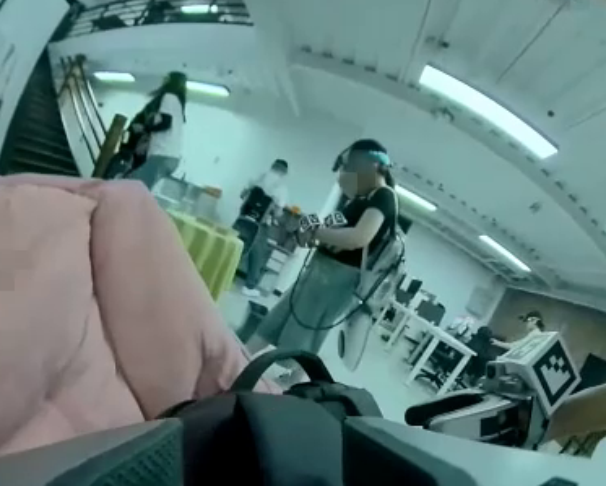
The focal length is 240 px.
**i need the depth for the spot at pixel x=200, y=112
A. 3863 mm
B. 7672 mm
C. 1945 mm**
A. 3863 mm

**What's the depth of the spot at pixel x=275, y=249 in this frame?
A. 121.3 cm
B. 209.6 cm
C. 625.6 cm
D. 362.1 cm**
D. 362.1 cm

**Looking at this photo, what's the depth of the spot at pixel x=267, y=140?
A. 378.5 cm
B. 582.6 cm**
A. 378.5 cm

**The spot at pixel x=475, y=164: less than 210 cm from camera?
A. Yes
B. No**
B. No

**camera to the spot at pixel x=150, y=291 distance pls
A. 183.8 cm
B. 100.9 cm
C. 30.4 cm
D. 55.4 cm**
C. 30.4 cm

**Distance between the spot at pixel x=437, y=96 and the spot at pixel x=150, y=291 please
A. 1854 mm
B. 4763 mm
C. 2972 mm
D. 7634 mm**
C. 2972 mm

